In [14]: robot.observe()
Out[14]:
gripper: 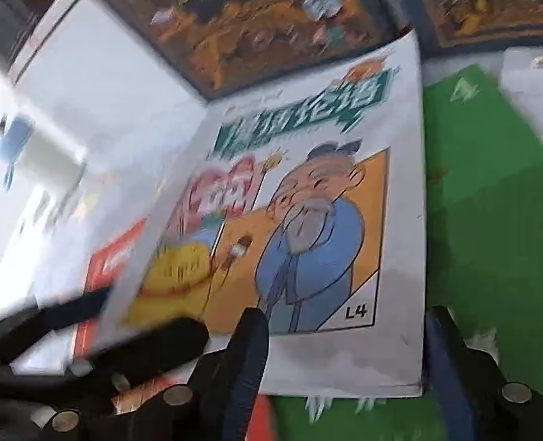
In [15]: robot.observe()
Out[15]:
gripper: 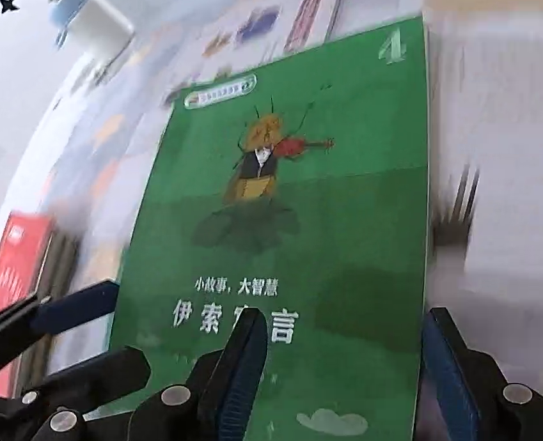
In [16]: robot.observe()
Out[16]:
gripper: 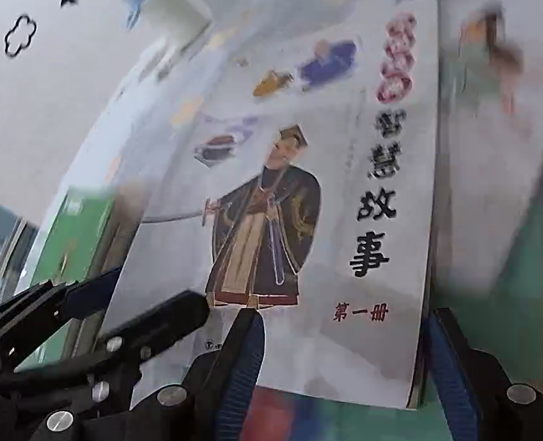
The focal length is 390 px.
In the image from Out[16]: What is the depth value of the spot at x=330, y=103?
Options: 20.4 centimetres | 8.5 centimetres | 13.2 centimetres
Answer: 20.4 centimetres
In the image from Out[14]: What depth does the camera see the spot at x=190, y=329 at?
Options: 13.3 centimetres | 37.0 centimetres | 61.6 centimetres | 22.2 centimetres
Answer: 13.3 centimetres
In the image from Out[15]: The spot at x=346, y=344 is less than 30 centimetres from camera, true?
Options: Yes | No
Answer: Yes
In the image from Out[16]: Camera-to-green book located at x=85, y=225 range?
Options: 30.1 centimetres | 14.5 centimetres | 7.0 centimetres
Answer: 30.1 centimetres
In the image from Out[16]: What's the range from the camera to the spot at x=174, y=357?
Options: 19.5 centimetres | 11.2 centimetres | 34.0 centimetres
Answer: 19.5 centimetres
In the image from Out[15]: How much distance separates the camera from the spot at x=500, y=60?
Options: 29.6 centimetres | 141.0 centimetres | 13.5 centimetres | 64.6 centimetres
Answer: 13.5 centimetres
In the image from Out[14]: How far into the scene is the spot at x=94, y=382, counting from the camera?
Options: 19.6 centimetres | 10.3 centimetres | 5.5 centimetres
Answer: 10.3 centimetres
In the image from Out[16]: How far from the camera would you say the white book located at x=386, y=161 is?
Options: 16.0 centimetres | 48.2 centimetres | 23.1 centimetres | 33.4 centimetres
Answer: 16.0 centimetres
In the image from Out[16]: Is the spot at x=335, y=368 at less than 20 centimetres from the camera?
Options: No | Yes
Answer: Yes
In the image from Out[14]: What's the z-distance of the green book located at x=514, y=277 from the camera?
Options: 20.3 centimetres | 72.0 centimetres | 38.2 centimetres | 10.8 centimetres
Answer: 10.8 centimetres
